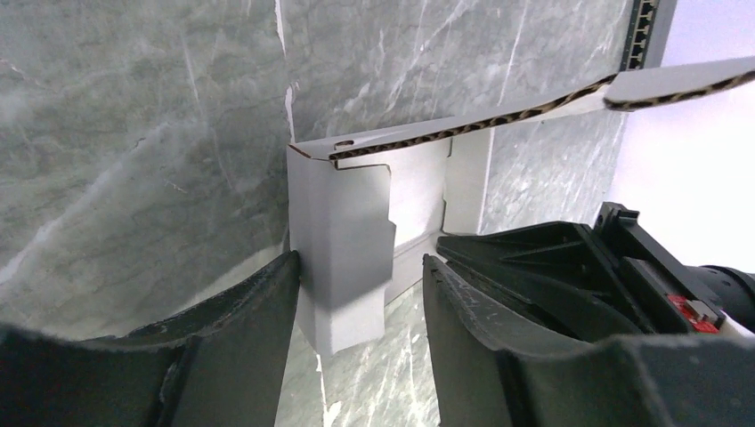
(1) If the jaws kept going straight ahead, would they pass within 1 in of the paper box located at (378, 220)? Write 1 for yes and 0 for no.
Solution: 1
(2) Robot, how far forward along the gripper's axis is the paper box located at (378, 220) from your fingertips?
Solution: about 1.0 cm
